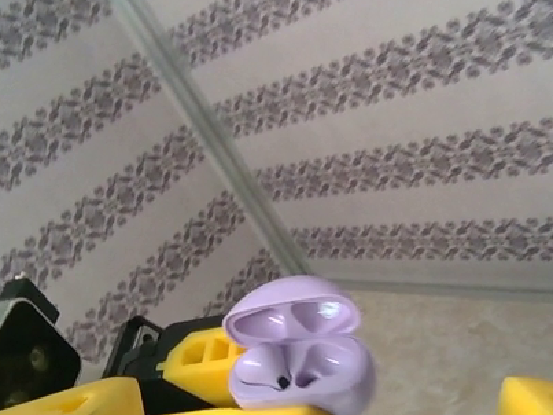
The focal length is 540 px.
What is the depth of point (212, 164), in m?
0.945
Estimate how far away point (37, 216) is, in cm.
74.3
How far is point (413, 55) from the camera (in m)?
0.634
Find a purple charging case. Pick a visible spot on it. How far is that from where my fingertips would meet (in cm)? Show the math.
Where the fingertips would meet: at (320, 403), depth ~ 9.3 cm
Purple charging case: at (299, 313), depth ~ 18.3 cm
Ahead = object depth - fingertip depth = 18.3 - 9.3 = 9.0 cm
Right of the fingertips ~ -0.7 cm
Down from the fingertips ~ 0.3 cm
Total distance = sqrt(ahead**2 + right**2 + down**2) = sqrt(9.0**2 + (-0.7)**2 + 0.3**2) = 9.0 cm
